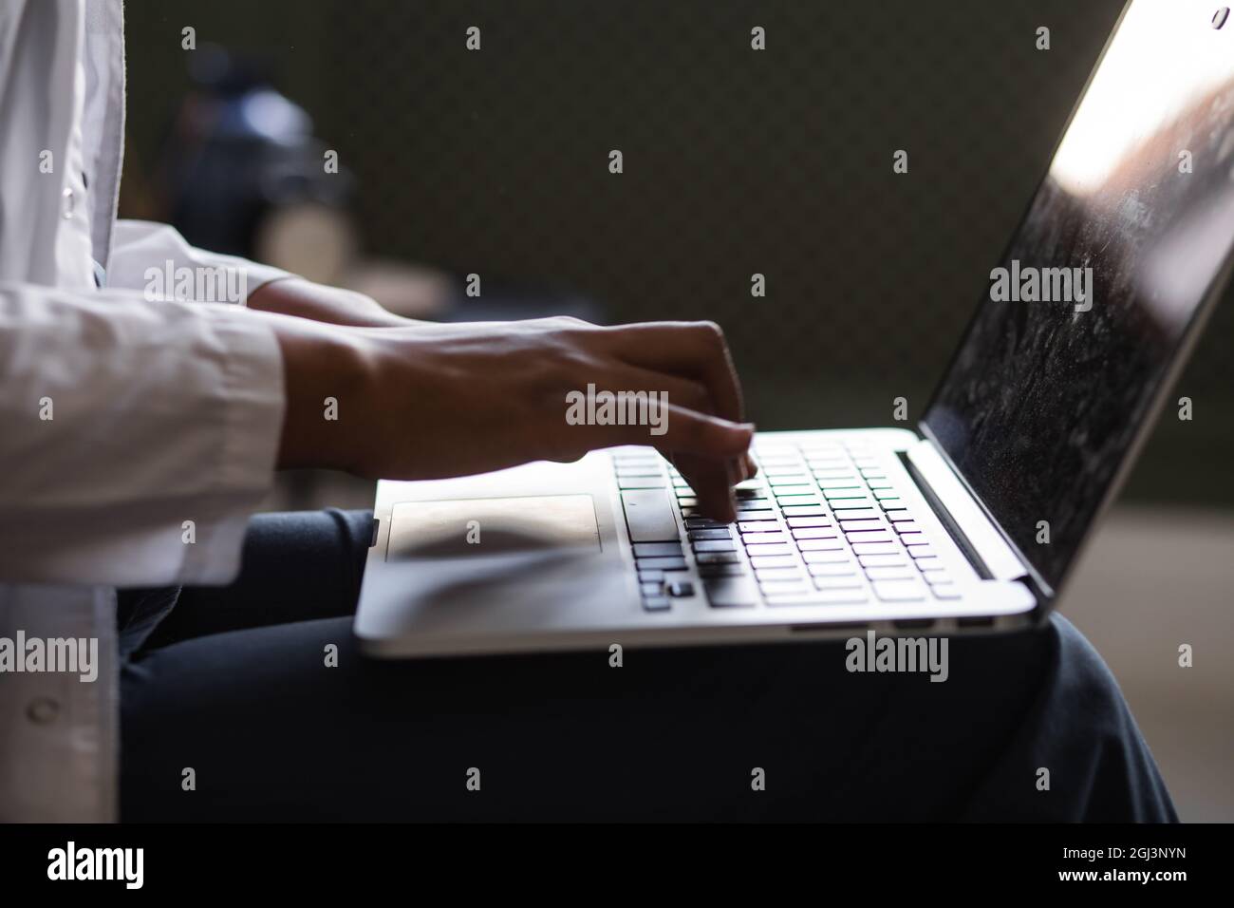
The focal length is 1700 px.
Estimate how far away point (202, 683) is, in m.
0.544
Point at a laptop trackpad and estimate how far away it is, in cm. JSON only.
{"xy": [493, 528], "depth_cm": 60.1}
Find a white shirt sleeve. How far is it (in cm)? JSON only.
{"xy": [173, 255], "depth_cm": 71.4}
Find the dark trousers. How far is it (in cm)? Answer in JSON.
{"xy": [588, 718], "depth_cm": 54.3}
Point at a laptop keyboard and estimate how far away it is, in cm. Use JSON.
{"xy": [782, 533], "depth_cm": 60.2}
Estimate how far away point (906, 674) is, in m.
0.546
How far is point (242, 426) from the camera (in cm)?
51.7
